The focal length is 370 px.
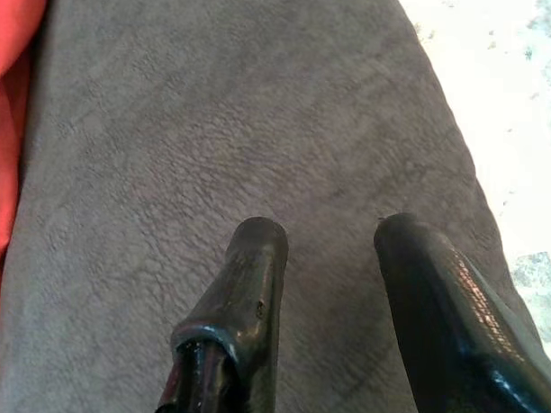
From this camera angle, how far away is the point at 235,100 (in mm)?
160

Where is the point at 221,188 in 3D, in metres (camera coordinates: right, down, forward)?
(-0.022, -0.007, 0.147)

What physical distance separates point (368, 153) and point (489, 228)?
0.051m

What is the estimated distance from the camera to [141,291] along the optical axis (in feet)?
0.477

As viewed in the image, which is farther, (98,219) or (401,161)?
(98,219)

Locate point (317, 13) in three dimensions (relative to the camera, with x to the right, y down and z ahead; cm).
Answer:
(1.8, -8.3, 15.5)

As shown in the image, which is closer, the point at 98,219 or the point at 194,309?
the point at 194,309

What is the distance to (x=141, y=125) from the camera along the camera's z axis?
6.79 inches

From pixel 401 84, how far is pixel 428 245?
0.303ft

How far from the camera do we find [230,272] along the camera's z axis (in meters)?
0.072

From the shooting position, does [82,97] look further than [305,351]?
Yes

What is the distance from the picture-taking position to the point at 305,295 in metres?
0.124

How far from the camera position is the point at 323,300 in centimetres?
12.3

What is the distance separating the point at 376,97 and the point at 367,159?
27 mm

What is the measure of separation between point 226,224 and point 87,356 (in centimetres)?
7.8

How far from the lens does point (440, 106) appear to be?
0.152 m

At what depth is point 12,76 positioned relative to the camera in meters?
0.208

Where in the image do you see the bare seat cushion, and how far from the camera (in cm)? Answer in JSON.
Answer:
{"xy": [229, 137], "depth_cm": 15.4}
